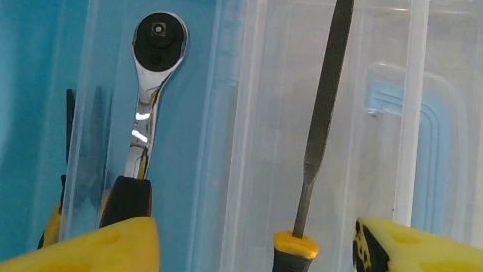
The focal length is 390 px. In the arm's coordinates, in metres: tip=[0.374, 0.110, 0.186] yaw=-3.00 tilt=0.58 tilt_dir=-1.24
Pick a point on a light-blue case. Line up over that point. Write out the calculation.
Light-blue case: pixel (3, 49)
Where the gripper would land: (287, 169)
Offset right in the picture: about -0.176 m
Offset up in the picture: about 0.081 m
Picture right, in the arm's axes = (cos(yaw), sin(yaw)) = (cos(-3.00), sin(-3.00)) = (-0.990, -0.141)
Picture up, in the arm's axes = (-sin(yaw), cos(yaw)) = (0.141, -0.990)
Move = offset right * picture right + offset up * picture up = -0.176 * (-0.990, -0.141) + 0.081 * (0.141, -0.990) = (0.186, -0.055) m
Goal = tip + move = (0.374, 0.110) + (0.186, -0.055) = (0.560, 0.055) m
Length of the move = sqrt(0.186^2 + (-0.055)^2) = 0.194 m
Lined up before moving (within 0.02 m)? 0.194 >= 0.02, so no
